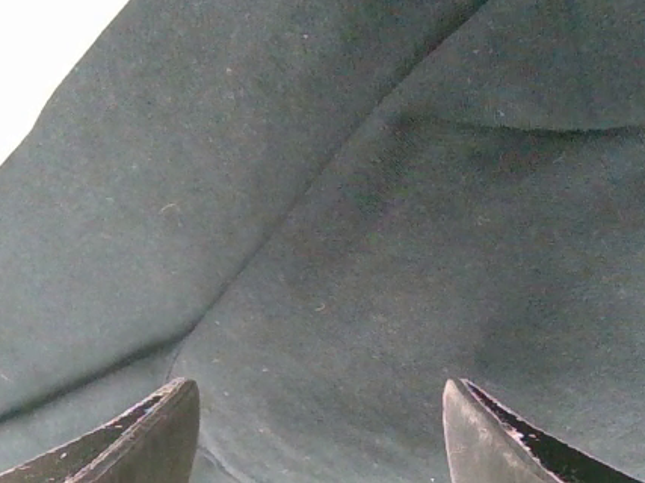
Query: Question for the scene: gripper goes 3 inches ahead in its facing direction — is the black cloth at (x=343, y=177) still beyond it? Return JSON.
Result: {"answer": false}
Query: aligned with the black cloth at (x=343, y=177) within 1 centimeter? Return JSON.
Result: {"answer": false}
